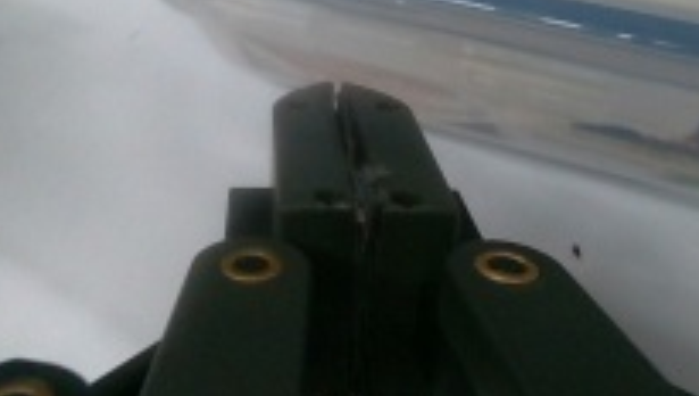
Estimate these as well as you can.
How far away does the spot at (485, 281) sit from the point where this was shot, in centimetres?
Somewhere near 7.7 centimetres.

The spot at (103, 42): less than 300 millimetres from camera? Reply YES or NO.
YES.

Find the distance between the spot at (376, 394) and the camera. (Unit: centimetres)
Its depth is about 8.7 centimetres.

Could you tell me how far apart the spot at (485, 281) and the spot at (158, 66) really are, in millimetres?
They're about 132 millimetres apart.

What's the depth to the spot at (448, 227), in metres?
I'd say 0.081 metres.

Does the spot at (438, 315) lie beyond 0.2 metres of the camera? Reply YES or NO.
NO.

